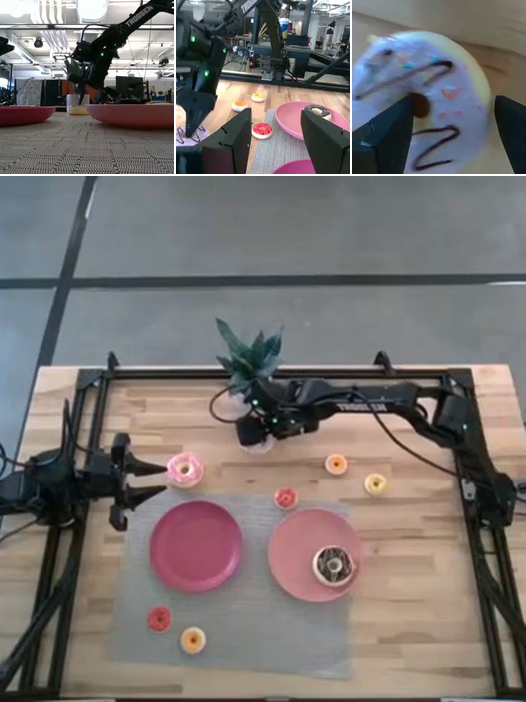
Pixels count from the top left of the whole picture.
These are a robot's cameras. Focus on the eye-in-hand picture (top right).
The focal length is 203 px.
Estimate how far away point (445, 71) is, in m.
0.103
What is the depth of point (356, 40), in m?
0.149
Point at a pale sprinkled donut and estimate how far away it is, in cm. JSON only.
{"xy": [418, 101], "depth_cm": 10.9}
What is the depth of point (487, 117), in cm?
10.5
